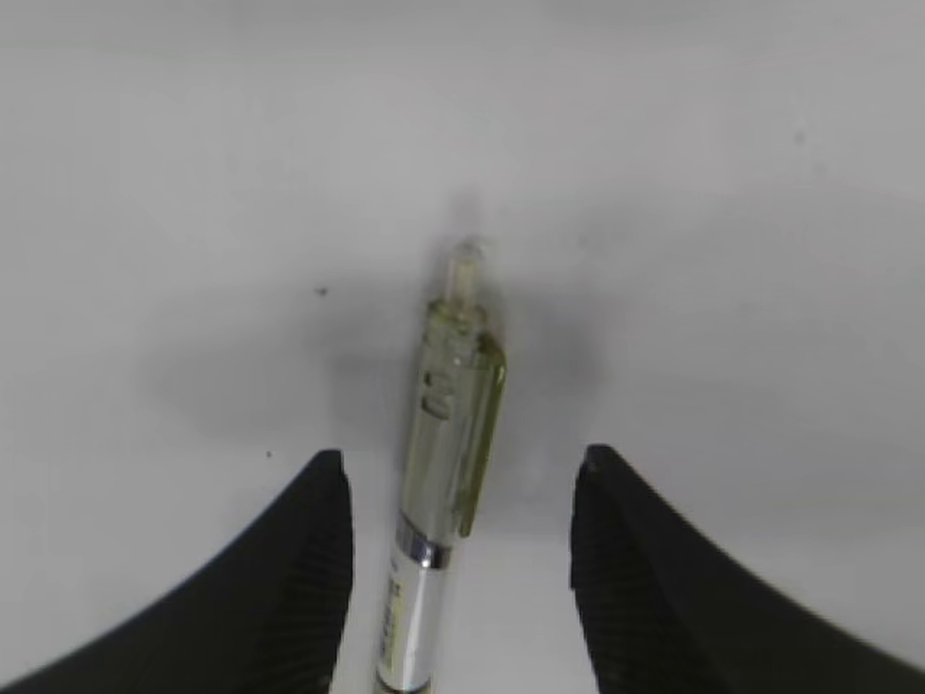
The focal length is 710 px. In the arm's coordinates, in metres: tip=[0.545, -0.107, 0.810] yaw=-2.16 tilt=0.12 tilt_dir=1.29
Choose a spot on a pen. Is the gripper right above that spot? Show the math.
Pen: at (455, 392)
Spot straight below the gripper: (463, 434)
Gap right in the picture ≈ -0.001 m
Gap up in the picture ≈ 0.009 m
Picture right, in the arm's axes = (cos(yaw), sin(yaw)) = (cos(-2.16), sin(-2.16)) = (-0.556, -0.831)
Picture up, in the arm's axes = (-sin(yaw), cos(yaw)) = (0.831, -0.556)
Move = gap right × picture right + gap up × picture up = -0.001 × (-0.556, -0.831) + 0.009 × (0.831, -0.556) = (0.008, -0.004) m
Goal = tip + move = (0.545, -0.107) + (0.008, -0.004) = (0.553, -0.111) m
Distance to move = √(0.008² + (-0.004)²) = 0.009 m
Lined up (within 0.02 m)? 0.009 < 0.02, so yes
